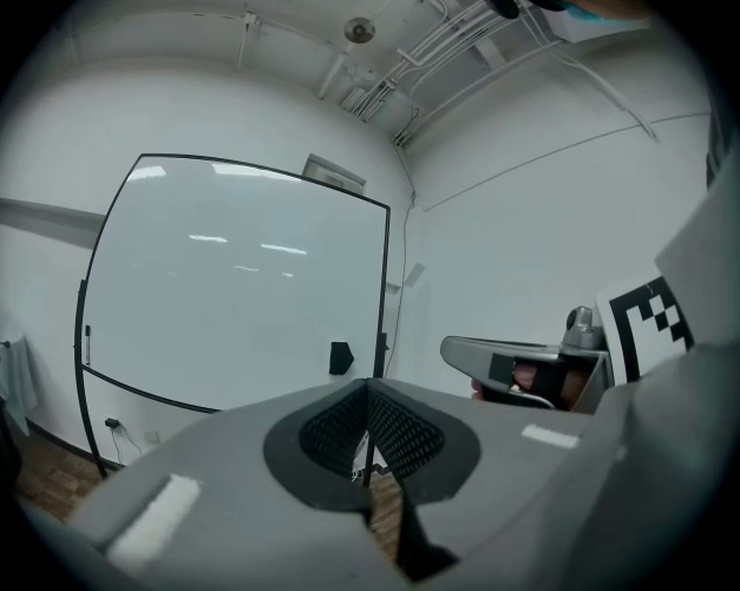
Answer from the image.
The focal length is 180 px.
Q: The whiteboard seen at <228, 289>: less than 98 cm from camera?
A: Yes
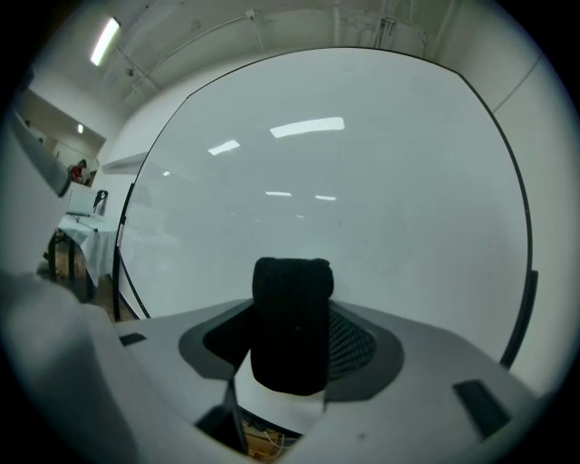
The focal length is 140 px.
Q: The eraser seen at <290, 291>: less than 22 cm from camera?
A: Yes
